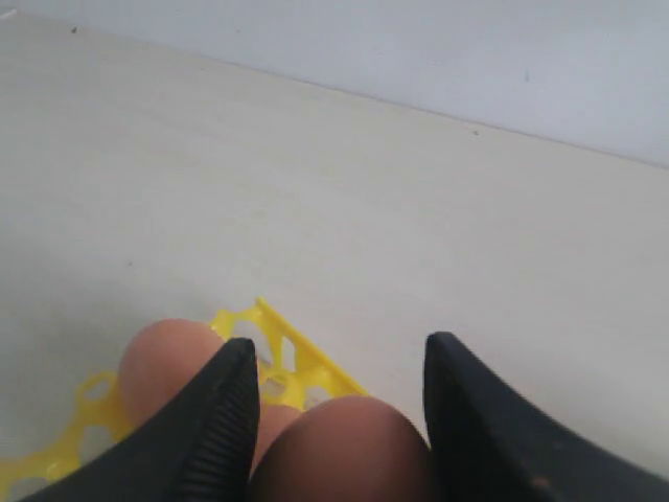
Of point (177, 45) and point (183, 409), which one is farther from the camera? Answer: point (177, 45)
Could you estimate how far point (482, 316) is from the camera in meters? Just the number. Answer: 0.27
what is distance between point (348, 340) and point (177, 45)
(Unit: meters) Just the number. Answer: 0.39
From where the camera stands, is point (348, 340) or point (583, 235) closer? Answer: point (348, 340)
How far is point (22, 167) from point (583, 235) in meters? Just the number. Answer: 0.40
